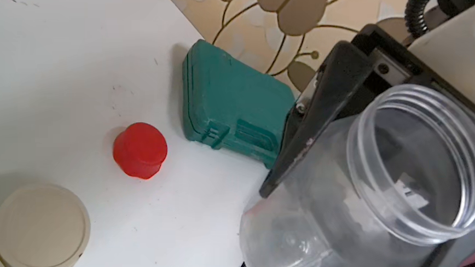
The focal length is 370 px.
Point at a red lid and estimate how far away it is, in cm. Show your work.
Pixel: (142, 142)
Endpoints: (124, 130), (157, 171)
Size in the image = sqrt((157 - 124)**2 + (171 - 130)**2) = 53 px
Actual size ~ 6.6 cm
Depth = focal length * actual size / size in the image = 370 * 6.6 / 53 = 46.1 cm
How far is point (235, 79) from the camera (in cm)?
65.8
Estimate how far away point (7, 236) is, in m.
0.297
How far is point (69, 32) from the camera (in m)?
0.560
